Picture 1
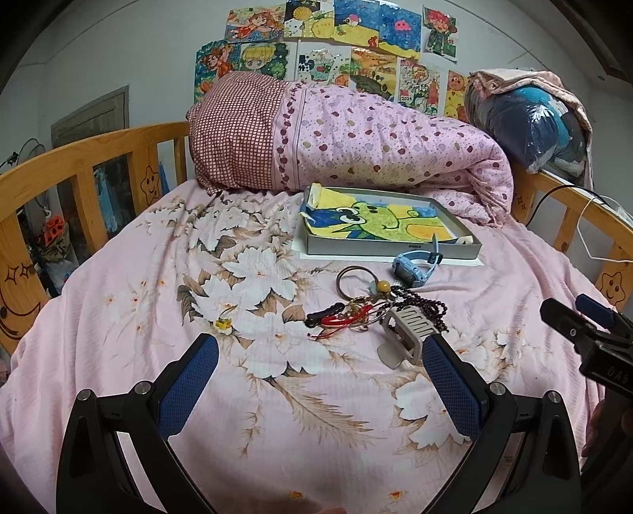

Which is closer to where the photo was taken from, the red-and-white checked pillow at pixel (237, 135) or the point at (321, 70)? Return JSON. {"estimate": "red-and-white checked pillow at pixel (237, 135)"}
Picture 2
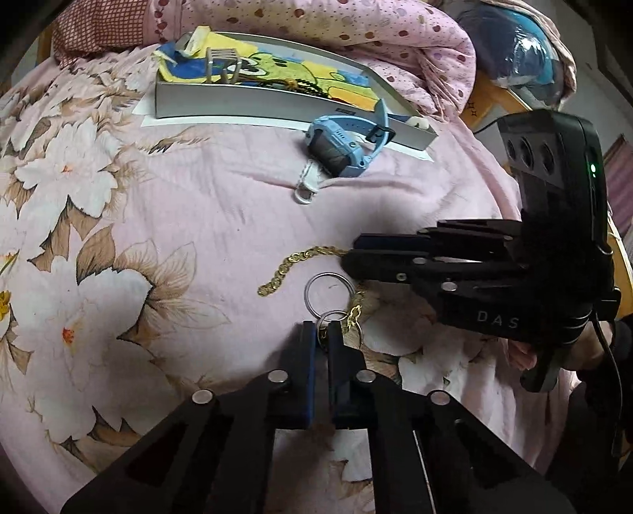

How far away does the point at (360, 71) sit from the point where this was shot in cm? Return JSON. {"estimate_cm": 36.2}
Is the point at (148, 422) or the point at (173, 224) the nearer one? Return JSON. {"estimate": "point at (148, 422)"}
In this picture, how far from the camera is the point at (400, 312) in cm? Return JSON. {"estimate_cm": 14.4}
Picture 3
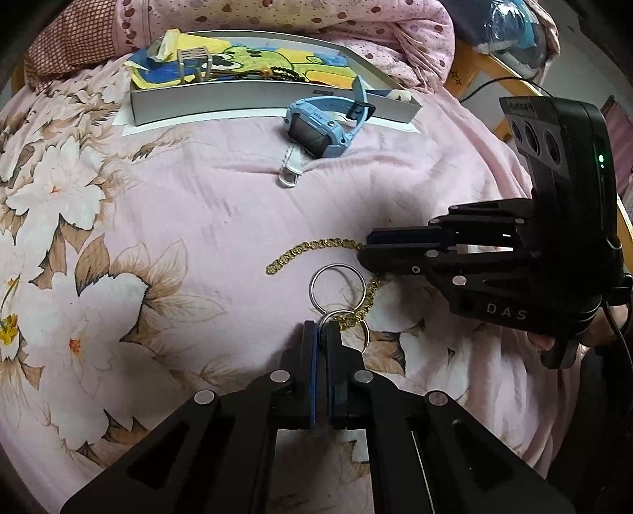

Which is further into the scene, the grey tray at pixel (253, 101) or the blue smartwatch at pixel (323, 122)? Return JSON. {"estimate": "grey tray"}
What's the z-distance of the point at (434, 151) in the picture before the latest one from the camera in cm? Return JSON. {"estimate_cm": 31.7}
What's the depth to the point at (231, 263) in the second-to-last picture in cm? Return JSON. {"estimate_cm": 11.4}
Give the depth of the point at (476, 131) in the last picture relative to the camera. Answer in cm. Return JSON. {"estimate_cm": 35.5}
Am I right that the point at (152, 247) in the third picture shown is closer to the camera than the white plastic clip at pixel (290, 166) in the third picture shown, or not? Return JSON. {"estimate": true}
